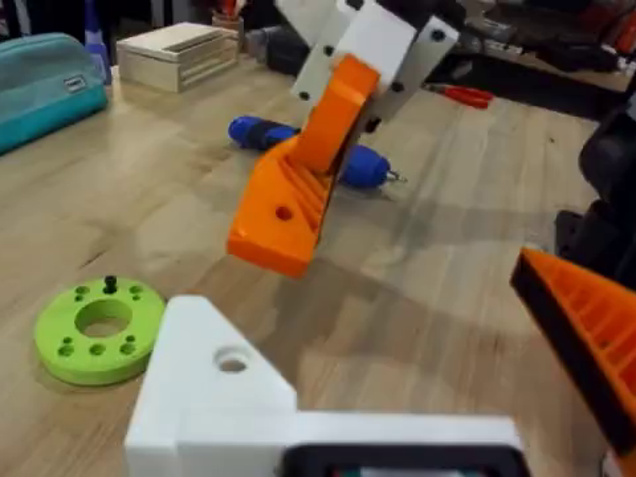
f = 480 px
(1) Which is the more faraway one, the small dark screw at pixel <110, 284> or the screwdriver at pixel <365, 167>?
Solution: screwdriver
(2) With the point at <241, 211> as zero, what's the depth of the point at <16, 131>? I need it in cm. Digits only.
Solution: 31.8
(3) By what amount is the point at <402, 376> deeper than the point at <49, 399>? I need it in cm. Digits only.
Solution: 6.0
(4) From the camera, how far is the wooden box at pixel <178, 53>? I need it in cm. Digits only.
Solution: 71.1
(5) Which lies at the greater depth: the point at <51, 117> or the point at <73, 359>?
Solution: point at <51, 117>
(6) Is the point at <243, 211> more distant from the camera than 10 centimeters?
Solution: yes
(7) Distance from the screwdriver at pixel <365, 167> to the small dark screw at pixel <110, 284>? I need it in cm. Digits only.
Solution: 30.6
(8) Could you tell me how far apart the point at <51, 117> and the wooden box at pixel <178, 53> really are? I need it in cm. Digits only.
Solution: 22.0
